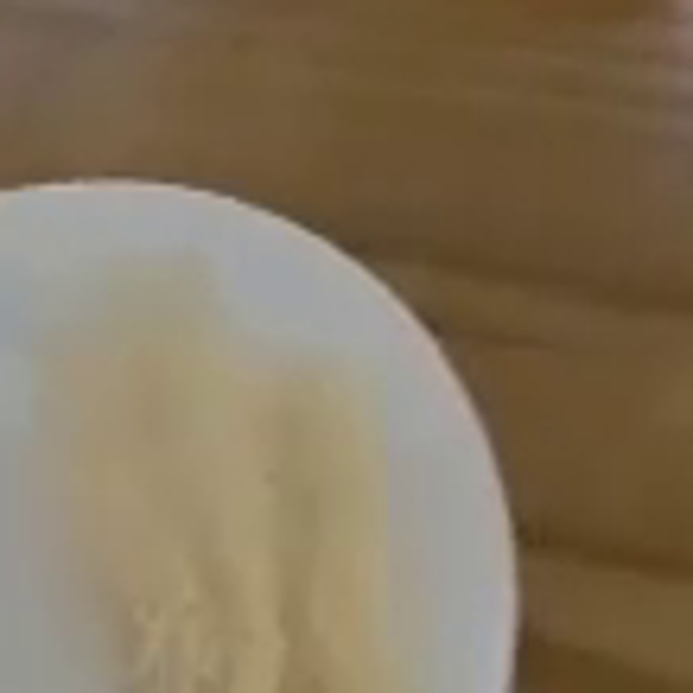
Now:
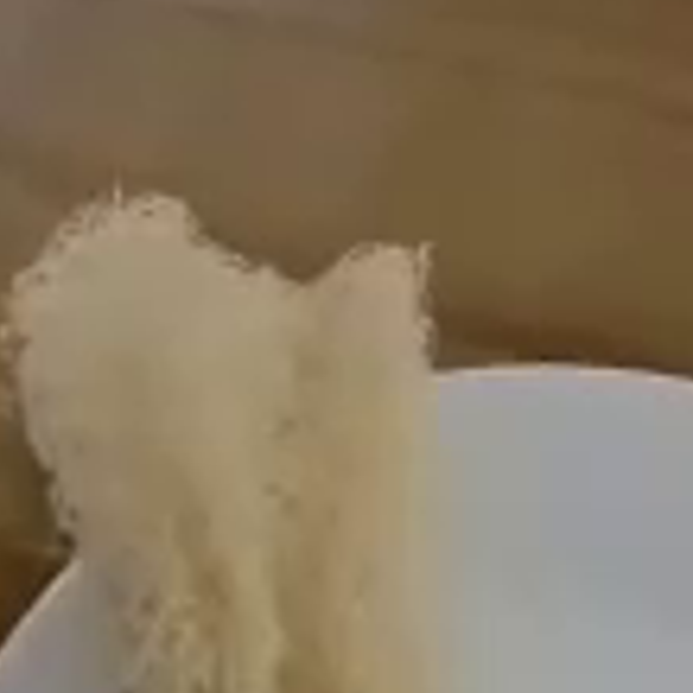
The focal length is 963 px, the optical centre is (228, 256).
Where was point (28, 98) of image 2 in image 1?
out of view
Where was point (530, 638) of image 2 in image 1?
[19, 375]
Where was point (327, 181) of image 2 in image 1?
out of view
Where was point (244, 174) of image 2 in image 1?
out of view
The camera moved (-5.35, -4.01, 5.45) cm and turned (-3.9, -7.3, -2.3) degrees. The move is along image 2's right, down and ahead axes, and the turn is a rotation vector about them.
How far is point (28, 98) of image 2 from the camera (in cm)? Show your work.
In image 1: out of view, so can't triangulate
Depth ≈ 21.3 cm
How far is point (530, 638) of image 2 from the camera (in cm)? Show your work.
In image 1: (19, 375)
Lens distortion: too large to triangulate
Depth ≈ 11.4 cm
